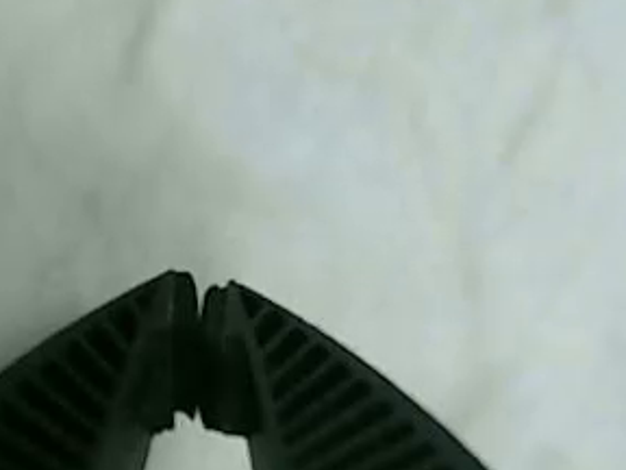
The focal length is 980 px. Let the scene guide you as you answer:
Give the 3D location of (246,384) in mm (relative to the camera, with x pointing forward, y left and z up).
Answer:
(115, 8, -17)

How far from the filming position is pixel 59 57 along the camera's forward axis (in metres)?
0.137

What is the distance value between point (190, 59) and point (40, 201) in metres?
0.029

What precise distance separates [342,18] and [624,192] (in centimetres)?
4.9

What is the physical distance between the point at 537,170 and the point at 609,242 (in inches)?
0.59

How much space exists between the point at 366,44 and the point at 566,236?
0.041 metres

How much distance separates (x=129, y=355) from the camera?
0.115 meters

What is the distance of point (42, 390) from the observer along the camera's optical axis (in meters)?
0.108

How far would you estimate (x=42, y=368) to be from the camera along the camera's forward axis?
0.112m

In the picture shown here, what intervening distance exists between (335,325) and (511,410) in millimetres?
28

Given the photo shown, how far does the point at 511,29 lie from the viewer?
14.7 cm

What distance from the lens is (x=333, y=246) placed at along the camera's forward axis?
14.2 centimetres

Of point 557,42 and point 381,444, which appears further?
point 557,42

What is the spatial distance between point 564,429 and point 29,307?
7.9 cm

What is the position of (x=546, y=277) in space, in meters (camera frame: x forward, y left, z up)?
(0.147, -0.034, -0.006)

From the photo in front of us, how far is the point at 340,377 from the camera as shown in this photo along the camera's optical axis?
0.113 m

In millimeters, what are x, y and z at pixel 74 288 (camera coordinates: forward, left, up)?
(136, 33, -7)

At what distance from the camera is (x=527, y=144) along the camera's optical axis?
147mm

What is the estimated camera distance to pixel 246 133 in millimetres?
140

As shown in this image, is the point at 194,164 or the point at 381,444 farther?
the point at 194,164

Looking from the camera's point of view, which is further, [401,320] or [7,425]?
[401,320]
